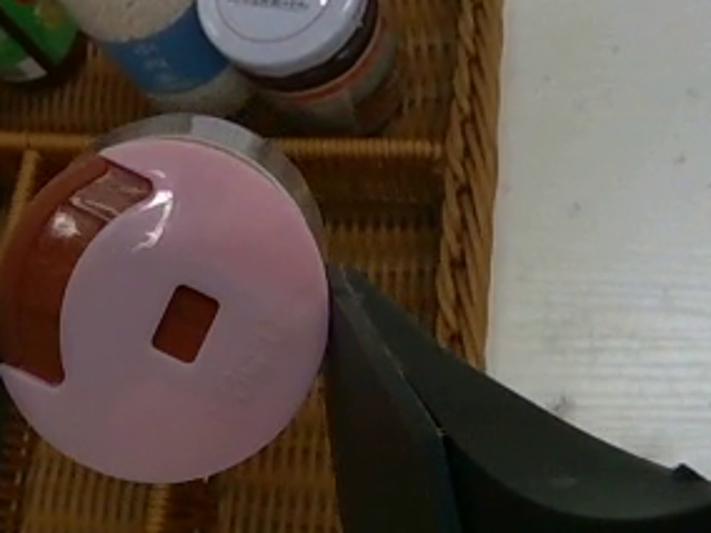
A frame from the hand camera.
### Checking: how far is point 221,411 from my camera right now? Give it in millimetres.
Roughly 134mm

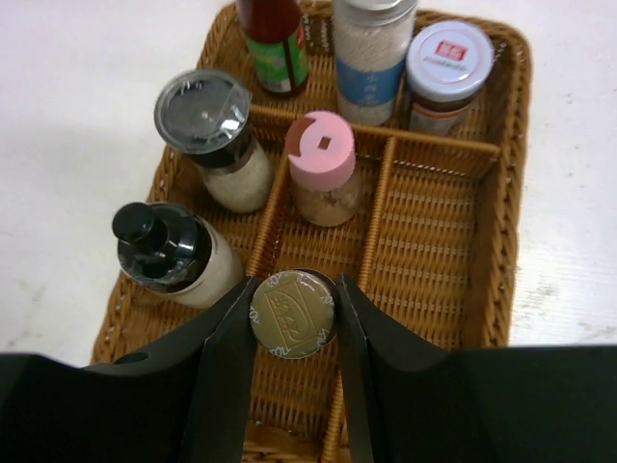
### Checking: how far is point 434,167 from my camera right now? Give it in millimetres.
Roughly 345mm

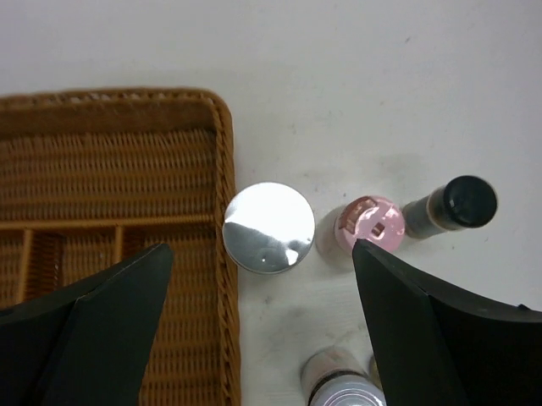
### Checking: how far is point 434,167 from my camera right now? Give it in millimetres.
Roughly 364mm

